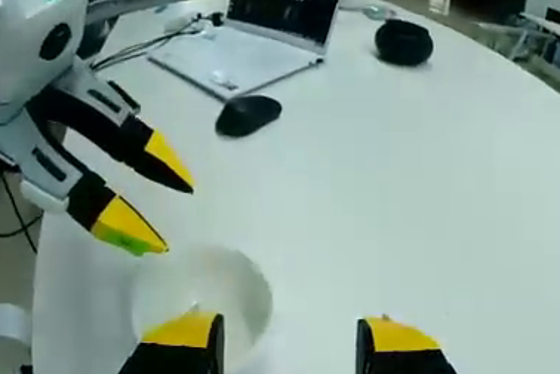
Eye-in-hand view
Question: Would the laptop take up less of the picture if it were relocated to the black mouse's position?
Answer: no

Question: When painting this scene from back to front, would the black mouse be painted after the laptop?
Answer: yes

